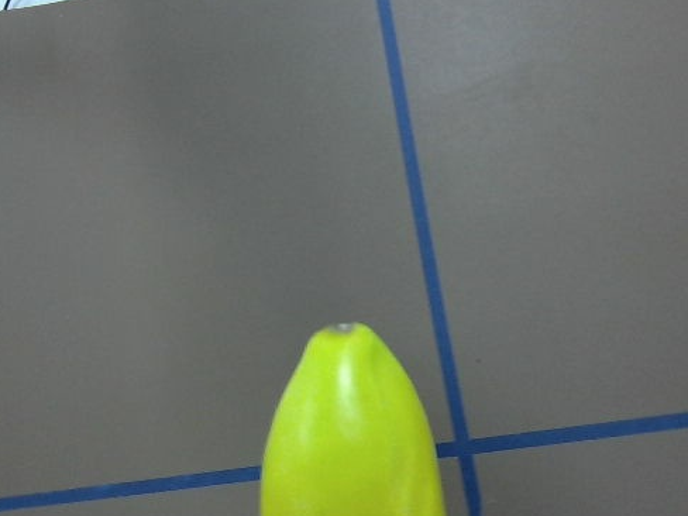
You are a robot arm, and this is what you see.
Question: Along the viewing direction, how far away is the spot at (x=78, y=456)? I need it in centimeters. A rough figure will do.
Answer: Approx. 48cm

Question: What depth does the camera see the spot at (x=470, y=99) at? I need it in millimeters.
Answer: Approx. 479mm

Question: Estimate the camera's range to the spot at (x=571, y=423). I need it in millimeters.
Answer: Approx. 442mm

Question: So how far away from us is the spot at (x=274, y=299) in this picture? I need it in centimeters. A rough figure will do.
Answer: Approx. 48cm

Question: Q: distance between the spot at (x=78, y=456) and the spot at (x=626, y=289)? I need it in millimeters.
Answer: Approx. 414mm

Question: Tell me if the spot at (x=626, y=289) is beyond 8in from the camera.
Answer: Yep

